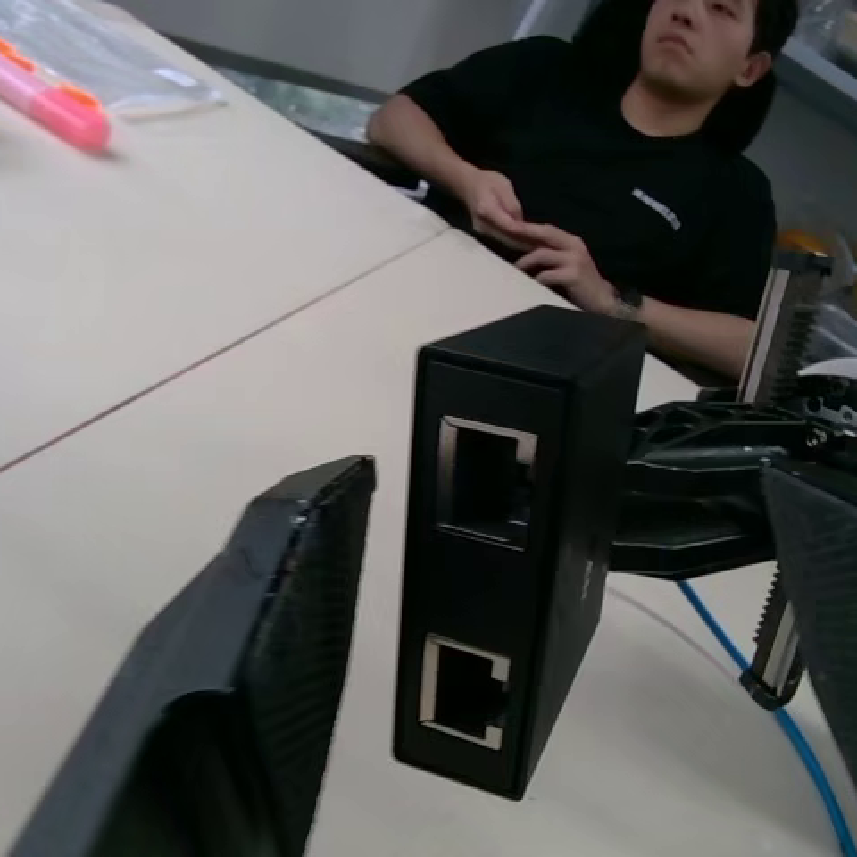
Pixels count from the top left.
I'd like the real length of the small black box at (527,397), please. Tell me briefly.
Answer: I'd guess 74 mm.
